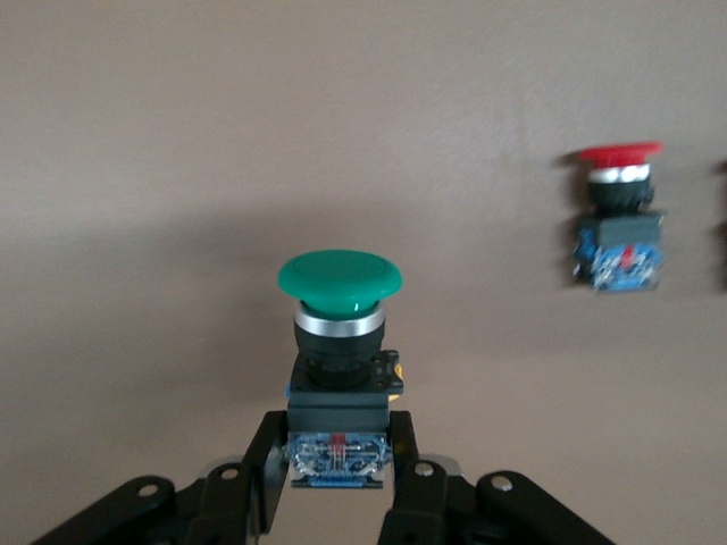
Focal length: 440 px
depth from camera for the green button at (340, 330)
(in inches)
5.2
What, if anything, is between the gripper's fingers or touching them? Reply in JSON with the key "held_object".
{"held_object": "push button switch with a green cap"}
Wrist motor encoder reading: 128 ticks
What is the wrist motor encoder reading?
128 ticks
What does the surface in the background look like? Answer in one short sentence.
It is a plain, smooth beige-grey surface with soft shadows on it.
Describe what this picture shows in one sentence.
Two black gripper fingers are on either side of a green-capped push button switch with a clear bluish base, and a similar switch with a red cap is further off to the right against a plain beige-grey surface.
